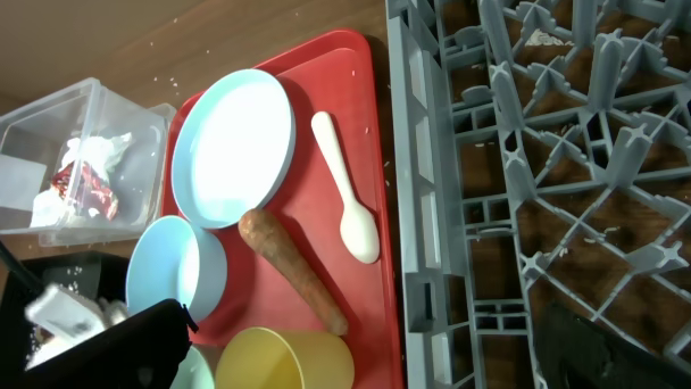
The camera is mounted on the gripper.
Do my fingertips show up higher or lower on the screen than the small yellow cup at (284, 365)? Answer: higher
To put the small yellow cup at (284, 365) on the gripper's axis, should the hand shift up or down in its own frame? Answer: down
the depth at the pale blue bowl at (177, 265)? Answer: 16.5 inches
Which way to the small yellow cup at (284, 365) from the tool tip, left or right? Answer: left
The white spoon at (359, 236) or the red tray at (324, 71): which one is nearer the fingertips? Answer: the white spoon
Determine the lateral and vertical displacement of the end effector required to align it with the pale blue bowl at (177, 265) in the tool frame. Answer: 8.3 inches left, 7.4 inches down
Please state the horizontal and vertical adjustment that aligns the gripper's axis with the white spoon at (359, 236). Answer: 0.1 inches left, 3.8 inches down
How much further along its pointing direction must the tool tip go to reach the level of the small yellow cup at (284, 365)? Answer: 5.0 inches
